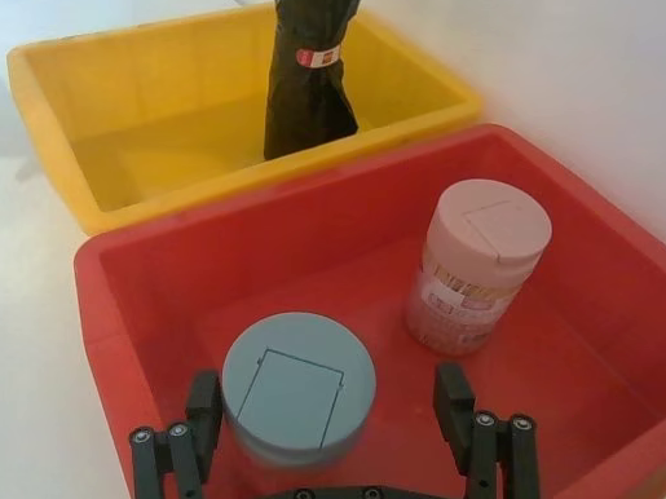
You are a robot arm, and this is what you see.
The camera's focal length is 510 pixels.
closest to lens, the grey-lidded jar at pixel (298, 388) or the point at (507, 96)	The grey-lidded jar at pixel (298, 388).
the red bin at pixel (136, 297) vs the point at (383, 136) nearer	The red bin at pixel (136, 297).
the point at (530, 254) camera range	21cm.
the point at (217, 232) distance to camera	23cm.
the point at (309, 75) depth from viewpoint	29cm.
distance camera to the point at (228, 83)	39cm.
